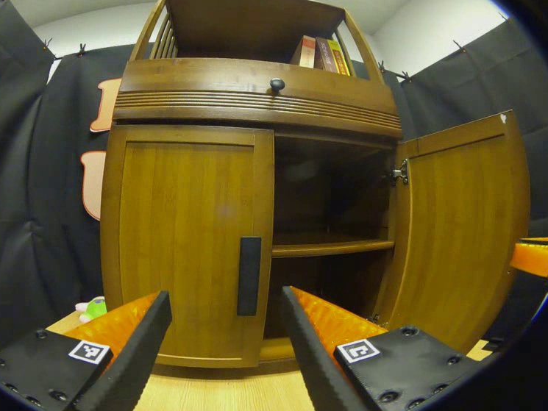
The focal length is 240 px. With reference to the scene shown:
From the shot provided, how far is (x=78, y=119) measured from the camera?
68.5 cm

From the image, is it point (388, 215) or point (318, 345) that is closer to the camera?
point (318, 345)

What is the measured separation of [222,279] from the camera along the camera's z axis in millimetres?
375

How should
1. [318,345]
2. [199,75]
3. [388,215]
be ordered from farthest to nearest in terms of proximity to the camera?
[388,215] → [199,75] → [318,345]

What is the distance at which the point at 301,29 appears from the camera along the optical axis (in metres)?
0.647

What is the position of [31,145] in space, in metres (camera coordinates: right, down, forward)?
(-1.005, -0.274, 0.560)

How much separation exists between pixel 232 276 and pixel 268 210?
0.142 m

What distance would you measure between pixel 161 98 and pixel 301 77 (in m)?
0.281

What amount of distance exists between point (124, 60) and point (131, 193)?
3.160ft

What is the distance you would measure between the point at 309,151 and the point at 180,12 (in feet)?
2.383

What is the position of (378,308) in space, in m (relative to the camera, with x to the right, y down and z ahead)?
(0.261, 0.275, 0.472)

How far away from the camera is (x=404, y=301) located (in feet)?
1.327

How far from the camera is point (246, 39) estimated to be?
0.696m

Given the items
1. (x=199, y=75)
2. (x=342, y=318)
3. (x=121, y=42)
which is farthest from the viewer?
(x=121, y=42)

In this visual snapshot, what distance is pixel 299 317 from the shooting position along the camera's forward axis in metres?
0.118

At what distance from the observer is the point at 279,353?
0.453m

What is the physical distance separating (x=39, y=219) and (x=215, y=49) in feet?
3.655

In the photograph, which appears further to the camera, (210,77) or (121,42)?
(121,42)

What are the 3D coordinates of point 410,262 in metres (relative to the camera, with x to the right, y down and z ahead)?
(0.285, 0.135, 0.413)

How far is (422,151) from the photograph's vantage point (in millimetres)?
416

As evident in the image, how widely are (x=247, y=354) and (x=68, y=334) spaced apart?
0.435m

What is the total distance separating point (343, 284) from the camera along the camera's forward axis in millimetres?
653

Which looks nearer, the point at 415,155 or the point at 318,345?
the point at 318,345
